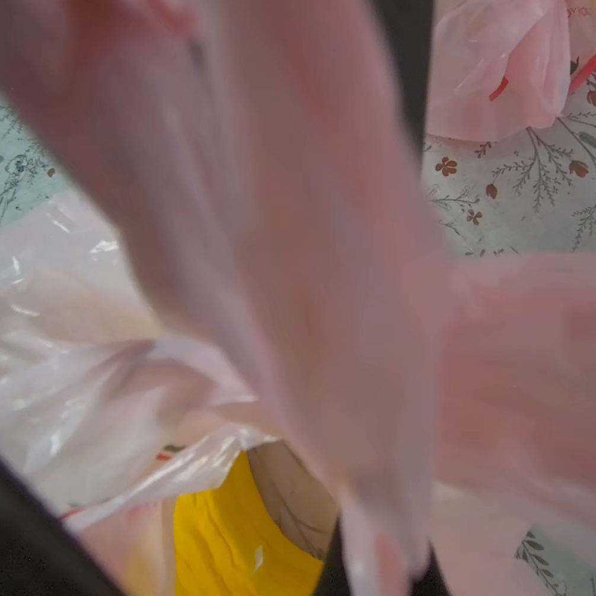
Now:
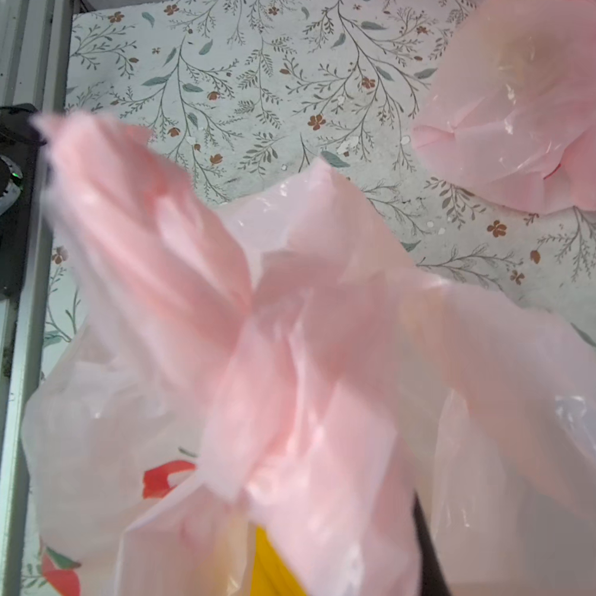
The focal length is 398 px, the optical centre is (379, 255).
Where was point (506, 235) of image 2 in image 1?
[457, 172]
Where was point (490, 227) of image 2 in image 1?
[438, 166]
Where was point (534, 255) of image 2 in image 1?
[490, 190]
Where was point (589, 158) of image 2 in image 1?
[537, 64]
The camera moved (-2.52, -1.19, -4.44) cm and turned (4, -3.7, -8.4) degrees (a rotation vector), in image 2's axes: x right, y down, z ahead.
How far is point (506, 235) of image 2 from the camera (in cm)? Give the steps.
Same point in image 1: (457, 172)
Lens distortion: small, but non-square pixels can throw off triangulation
Depth by eye ≈ 36.0 cm
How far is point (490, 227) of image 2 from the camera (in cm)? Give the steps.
Same point in image 1: (438, 166)
Lens distortion: small, but non-square pixels can throw off triangulation
Depth by eye ≈ 36.4 cm
